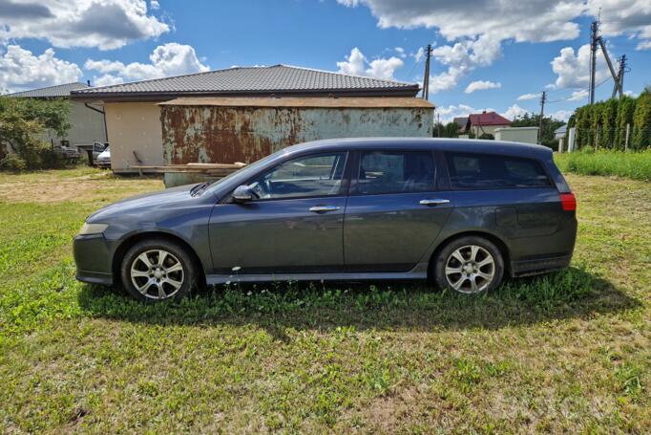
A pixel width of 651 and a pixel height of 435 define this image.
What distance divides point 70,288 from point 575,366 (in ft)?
14.8

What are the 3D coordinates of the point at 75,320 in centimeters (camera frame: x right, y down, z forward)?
(-213, 88, 344)

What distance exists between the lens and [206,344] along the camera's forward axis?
3.04 meters

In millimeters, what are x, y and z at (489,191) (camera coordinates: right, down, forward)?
(1537, -242, 3781)

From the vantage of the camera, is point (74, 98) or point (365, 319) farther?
point (74, 98)

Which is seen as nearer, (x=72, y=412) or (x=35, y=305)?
(x=72, y=412)

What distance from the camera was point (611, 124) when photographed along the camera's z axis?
19.5 meters

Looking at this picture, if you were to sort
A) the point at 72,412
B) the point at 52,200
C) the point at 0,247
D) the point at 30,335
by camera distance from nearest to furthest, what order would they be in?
the point at 72,412 → the point at 30,335 → the point at 0,247 → the point at 52,200

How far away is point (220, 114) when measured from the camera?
8.10m

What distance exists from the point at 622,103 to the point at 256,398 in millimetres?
21962

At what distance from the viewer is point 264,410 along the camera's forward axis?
235cm

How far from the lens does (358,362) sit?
2.82 m

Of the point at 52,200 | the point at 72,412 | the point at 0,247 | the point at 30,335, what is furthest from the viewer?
the point at 52,200

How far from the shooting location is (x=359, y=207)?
3.65m

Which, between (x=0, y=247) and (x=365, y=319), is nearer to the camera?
(x=365, y=319)

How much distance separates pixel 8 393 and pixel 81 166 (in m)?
22.3

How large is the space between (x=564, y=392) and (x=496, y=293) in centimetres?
140

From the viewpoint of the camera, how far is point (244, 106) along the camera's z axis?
8.08 metres

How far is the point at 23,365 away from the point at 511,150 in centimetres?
439

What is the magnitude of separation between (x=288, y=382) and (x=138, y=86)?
680 inches

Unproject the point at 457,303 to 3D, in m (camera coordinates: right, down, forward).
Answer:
(1.20, 0.78, 3.65)

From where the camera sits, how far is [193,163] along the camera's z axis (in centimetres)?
752

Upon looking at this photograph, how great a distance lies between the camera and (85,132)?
30.4 meters
